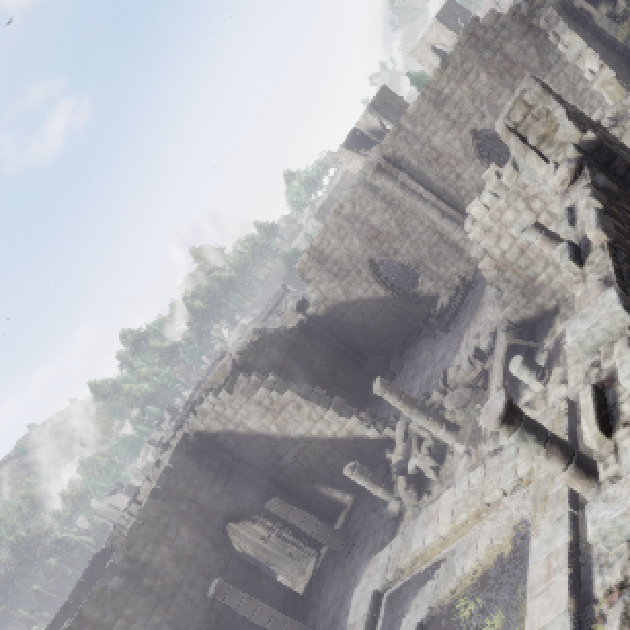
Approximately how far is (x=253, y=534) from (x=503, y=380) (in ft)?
41.3

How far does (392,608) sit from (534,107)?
1446cm

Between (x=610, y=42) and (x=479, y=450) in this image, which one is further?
(x=610, y=42)

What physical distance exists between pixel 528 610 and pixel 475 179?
19.4 m

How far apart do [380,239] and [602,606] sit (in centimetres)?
2156

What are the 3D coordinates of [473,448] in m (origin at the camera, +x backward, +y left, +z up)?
(-19.31, -4.70, -3.78)

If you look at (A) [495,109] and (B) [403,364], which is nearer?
(A) [495,109]

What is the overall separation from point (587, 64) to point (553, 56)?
3656mm

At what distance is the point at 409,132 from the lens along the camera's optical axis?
1088 inches

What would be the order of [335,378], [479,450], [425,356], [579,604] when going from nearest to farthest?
[579,604]
[479,450]
[425,356]
[335,378]

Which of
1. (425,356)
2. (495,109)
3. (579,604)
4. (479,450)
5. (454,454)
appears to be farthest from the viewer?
(425,356)

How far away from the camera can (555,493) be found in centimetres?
1393

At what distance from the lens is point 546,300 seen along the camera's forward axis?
19579 mm

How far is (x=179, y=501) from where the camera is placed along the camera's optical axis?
1018 inches

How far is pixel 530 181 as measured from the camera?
12207mm

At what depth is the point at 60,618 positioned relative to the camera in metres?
31.2

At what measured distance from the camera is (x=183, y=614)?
23.5 m

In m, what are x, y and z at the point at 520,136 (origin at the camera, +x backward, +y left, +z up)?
(-12.18, -4.06, 3.52)

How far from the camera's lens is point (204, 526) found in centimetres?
2570

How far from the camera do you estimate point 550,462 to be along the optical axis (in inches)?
395

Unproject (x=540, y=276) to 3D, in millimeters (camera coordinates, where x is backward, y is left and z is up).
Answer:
(-19169, -6886, 1210)

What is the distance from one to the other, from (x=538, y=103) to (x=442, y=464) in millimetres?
12603

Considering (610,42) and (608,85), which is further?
(610,42)
